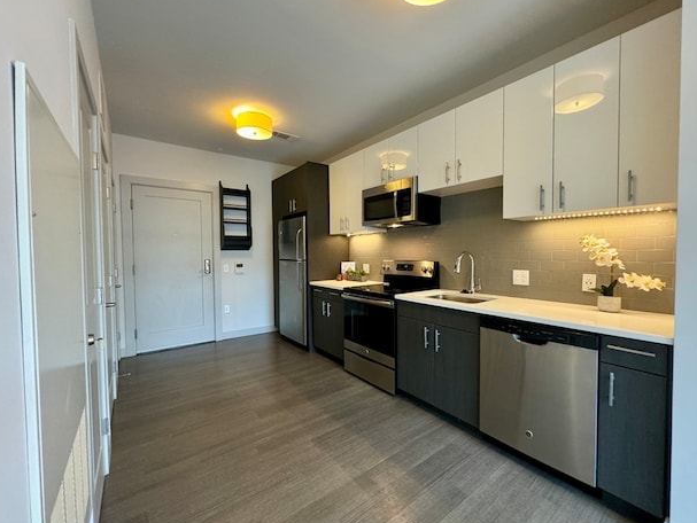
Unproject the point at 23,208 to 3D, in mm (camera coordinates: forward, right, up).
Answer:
(672, -690, 114)

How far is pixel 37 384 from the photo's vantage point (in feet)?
2.30

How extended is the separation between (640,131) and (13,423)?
257 cm

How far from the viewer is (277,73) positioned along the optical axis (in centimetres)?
249

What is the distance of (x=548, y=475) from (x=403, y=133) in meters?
2.77

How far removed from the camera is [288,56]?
2280mm

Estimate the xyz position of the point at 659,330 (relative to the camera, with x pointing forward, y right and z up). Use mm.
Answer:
(1424, 1431, -319)

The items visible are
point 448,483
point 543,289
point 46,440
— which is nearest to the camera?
point 46,440

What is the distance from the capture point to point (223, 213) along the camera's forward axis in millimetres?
4357

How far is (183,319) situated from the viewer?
4.21m

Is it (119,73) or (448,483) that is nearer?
(448,483)

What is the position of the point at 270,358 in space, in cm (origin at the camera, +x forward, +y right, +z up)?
(375, -93, -116)

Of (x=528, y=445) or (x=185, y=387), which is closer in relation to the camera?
(x=528, y=445)

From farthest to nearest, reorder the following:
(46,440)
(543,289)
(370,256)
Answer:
1. (370,256)
2. (543,289)
3. (46,440)

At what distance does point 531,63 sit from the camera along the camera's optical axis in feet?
7.73

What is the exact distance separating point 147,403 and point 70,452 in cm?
196

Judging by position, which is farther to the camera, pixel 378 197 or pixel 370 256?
pixel 370 256

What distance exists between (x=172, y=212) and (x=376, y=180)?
2709mm

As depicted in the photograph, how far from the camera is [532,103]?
2015 millimetres

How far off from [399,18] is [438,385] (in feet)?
8.20

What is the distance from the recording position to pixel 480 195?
8.83ft

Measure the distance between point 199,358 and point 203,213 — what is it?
1904mm

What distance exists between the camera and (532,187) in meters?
2.04
